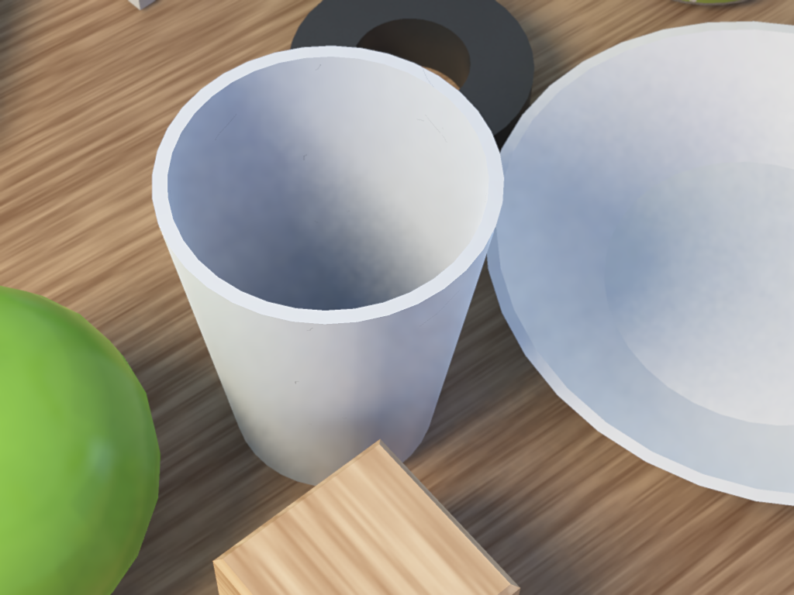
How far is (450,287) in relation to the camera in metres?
0.30

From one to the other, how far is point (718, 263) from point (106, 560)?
0.18 meters

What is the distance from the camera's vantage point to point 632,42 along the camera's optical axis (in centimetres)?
42.0

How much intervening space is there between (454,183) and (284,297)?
0.218 ft

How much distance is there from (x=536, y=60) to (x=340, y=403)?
6.30 inches

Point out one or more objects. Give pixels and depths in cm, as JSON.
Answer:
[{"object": "cup", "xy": [329, 230], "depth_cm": 37.0}]

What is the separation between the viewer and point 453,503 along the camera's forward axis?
37.0cm

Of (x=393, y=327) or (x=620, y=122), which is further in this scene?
(x=620, y=122)

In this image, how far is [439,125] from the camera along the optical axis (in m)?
0.33

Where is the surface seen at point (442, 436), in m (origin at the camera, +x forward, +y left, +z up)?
(0.380, -0.011, -0.034)

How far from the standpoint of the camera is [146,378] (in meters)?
0.39

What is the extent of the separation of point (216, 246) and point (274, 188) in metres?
0.02

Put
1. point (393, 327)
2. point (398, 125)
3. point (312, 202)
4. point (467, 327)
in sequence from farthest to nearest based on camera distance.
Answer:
point (467, 327), point (312, 202), point (398, 125), point (393, 327)

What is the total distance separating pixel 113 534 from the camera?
315 mm

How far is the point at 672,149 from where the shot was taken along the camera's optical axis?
1.385 ft

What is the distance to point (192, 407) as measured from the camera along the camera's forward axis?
38.3 centimetres

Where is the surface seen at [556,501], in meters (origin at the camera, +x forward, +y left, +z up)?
(0.371, -0.038, -0.048)

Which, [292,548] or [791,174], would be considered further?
[791,174]
